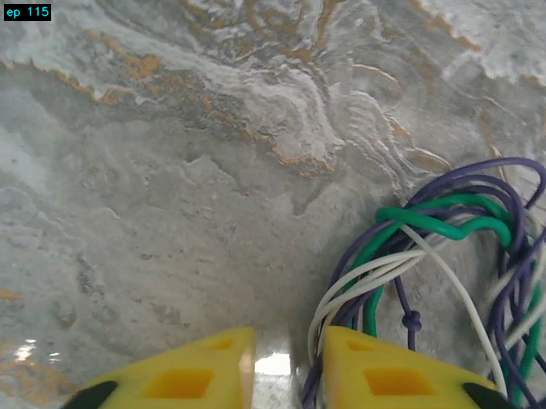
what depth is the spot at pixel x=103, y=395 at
~6.1 centimeters
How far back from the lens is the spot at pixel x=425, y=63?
~10.2 centimeters
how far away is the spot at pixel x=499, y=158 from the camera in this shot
~11.1 centimeters
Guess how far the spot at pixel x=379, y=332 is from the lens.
~10.9 centimeters
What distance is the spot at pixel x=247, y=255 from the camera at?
~9.7 centimeters
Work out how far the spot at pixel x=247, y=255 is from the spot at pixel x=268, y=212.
~1.3 centimeters
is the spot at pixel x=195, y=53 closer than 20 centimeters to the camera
yes
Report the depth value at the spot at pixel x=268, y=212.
~9.7 centimeters
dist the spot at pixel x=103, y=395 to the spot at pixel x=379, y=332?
~7.8 centimeters
